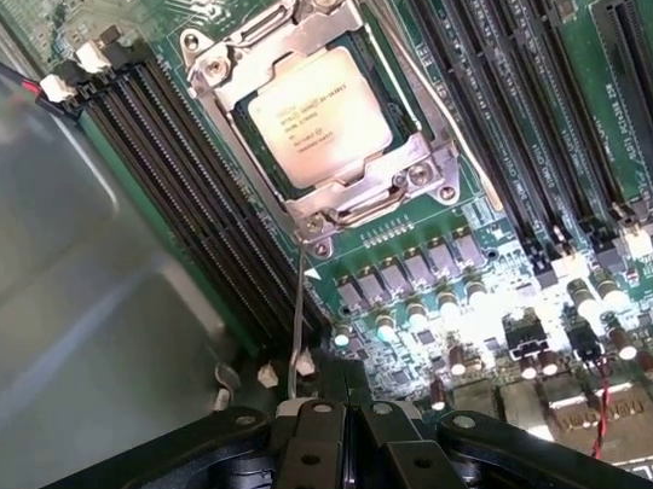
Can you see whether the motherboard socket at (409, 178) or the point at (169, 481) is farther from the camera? The motherboard socket at (409, 178).
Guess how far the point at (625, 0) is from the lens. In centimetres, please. 14.2 centimetres.
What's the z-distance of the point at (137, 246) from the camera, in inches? 8.0 inches.
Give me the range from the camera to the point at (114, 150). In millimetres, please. 195 millimetres.
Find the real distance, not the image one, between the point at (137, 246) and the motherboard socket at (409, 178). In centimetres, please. 11.8 centimetres.
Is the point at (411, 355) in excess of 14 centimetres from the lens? Yep.
